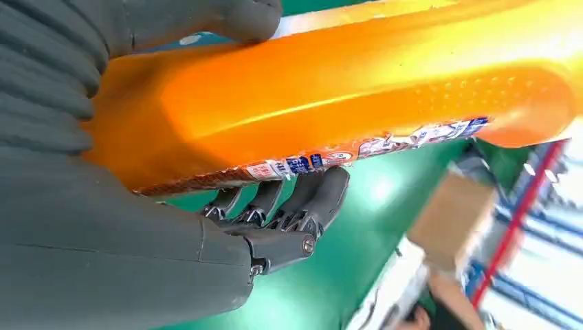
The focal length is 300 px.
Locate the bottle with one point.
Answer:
(358, 90)

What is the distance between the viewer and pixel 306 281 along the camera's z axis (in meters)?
0.477

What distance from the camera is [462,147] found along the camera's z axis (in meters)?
0.826
